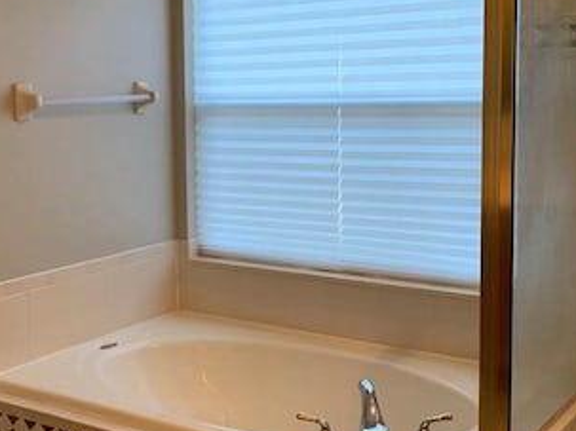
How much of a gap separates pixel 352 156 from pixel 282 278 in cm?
53

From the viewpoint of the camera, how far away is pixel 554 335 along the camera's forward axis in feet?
8.30

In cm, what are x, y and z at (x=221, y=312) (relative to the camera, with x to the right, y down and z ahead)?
(-26, 38, 371)

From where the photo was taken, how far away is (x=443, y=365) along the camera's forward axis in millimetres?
3153

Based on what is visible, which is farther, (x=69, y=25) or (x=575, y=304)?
(x=69, y=25)

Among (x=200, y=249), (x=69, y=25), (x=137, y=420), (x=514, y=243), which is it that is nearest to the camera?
(x=514, y=243)

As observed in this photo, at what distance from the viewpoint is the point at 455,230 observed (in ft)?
10.6

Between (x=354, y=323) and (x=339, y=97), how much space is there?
80 centimetres

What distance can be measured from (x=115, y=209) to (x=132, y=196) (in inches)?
4.1

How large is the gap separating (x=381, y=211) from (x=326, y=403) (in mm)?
684

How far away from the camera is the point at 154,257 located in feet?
12.0

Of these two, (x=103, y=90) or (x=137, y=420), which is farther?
(x=103, y=90)

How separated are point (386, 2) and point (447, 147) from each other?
1.74 feet

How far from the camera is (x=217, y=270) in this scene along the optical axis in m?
3.70

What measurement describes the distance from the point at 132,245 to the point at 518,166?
5.63 feet

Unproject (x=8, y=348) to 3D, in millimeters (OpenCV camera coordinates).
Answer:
(-911, 436, 3033)

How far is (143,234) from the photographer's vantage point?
3.60 m

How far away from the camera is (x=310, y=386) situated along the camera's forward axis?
331cm

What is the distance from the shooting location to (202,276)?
3739 millimetres

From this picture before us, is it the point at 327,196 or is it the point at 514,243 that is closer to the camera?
the point at 514,243

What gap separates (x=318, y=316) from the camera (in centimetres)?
347

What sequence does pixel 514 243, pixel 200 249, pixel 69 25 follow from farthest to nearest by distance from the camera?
pixel 200 249
pixel 69 25
pixel 514 243

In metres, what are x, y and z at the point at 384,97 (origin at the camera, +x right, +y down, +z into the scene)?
(0.33, -0.40, 3.30)
